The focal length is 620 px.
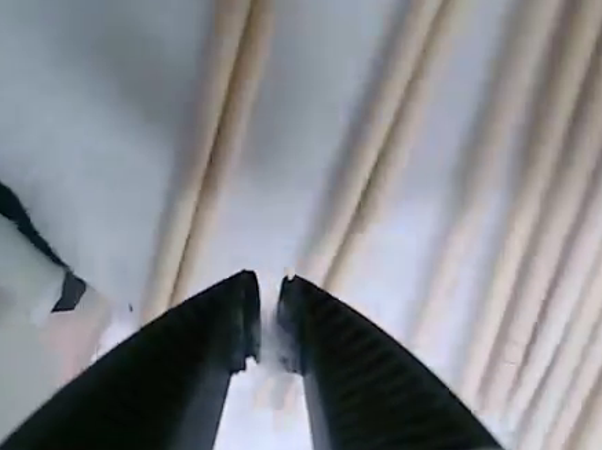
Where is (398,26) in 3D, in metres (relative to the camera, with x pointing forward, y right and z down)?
(0.139, 0.022, -0.044)

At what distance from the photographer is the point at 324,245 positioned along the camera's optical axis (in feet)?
0.55

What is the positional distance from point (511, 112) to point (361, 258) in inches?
2.07

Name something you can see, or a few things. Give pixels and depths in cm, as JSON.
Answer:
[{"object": "chopsticks", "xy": [411, 66], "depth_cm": 14.3}]

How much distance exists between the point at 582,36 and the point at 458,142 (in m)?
0.04

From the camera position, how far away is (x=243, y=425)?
0.652 feet

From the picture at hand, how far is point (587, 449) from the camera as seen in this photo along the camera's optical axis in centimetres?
21.2

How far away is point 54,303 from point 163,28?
0.08m

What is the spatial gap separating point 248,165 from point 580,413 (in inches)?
5.20

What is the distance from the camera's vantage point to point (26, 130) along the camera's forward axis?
14.4 centimetres

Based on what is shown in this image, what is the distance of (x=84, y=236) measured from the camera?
0.529 feet

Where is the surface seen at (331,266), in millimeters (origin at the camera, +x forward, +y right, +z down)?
(170, 8, 11)

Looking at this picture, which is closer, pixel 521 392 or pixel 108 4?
pixel 108 4

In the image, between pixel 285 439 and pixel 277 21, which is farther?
pixel 285 439

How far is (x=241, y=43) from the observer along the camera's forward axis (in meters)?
0.14

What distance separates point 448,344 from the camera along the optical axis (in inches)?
7.36

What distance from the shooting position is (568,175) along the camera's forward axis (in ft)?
0.53
